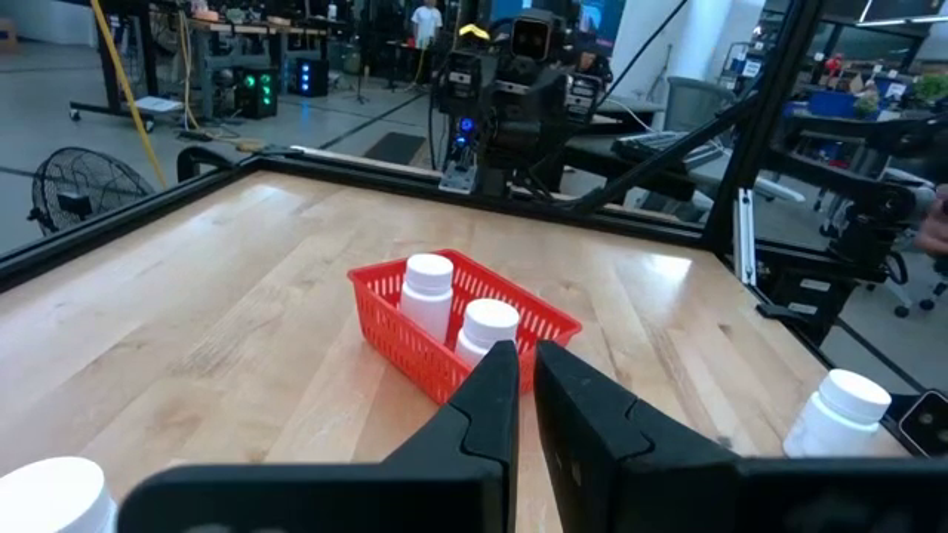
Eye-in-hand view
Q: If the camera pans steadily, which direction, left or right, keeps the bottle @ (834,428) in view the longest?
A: right
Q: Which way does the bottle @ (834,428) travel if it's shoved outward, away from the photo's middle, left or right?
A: right
